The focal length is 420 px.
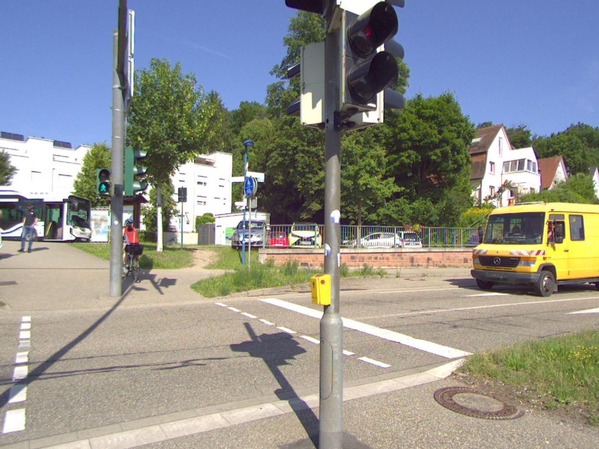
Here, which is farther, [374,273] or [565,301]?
[374,273]

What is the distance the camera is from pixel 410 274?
16094mm

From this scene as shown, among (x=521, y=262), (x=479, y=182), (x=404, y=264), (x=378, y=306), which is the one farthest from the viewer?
(x=479, y=182)

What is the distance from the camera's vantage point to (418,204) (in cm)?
3579

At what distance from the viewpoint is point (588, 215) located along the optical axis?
13855 mm

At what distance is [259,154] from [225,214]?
7726 mm

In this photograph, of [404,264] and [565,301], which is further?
[404,264]

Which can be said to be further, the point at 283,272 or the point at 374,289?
the point at 283,272

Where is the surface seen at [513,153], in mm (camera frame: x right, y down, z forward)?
(22271, -7149, 45543)

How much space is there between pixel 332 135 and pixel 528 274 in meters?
11.5

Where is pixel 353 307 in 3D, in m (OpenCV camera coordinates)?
(1.07, 1.60, 8.41)

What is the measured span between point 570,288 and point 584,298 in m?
2.36

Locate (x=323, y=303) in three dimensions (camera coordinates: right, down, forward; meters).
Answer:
(0.51, 1.61, 9.00)

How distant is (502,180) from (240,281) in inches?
1294

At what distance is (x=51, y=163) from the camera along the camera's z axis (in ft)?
161

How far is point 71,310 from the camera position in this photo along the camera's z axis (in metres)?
7.45

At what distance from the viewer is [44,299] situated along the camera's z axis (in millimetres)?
8391

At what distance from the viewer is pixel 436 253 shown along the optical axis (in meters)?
22.2

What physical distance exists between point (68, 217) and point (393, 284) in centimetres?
1873

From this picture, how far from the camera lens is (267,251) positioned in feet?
58.5

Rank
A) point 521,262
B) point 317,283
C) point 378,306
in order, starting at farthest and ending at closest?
point 521,262 > point 378,306 > point 317,283

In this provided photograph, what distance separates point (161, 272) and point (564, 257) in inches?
477

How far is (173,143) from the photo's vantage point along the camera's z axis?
16.8 meters
